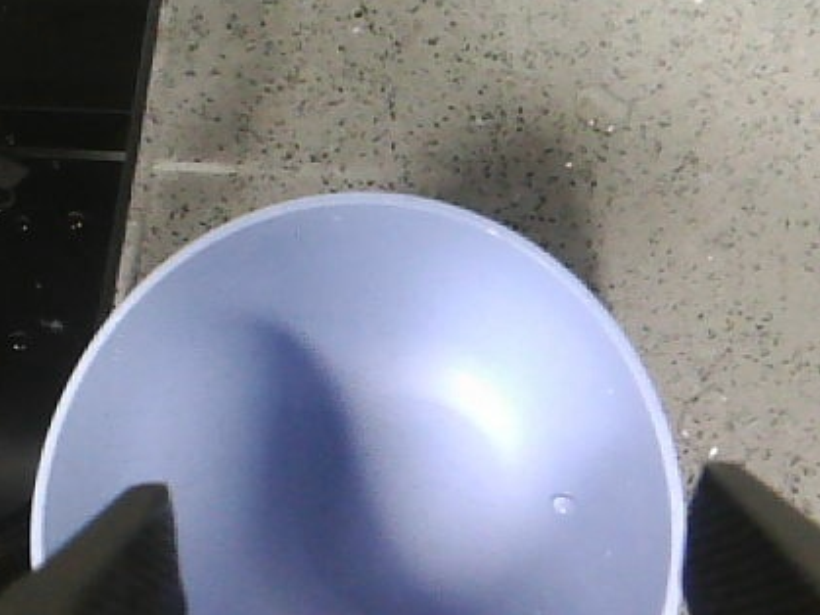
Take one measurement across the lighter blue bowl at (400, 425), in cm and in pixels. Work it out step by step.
Real size ~ 14.6 cm
Opposite edges: (38, 483), (678, 483)
Apparent size = 678 - 38 = 640 px
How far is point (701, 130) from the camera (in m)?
0.296
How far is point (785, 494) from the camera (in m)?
0.269
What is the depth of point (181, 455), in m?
0.264
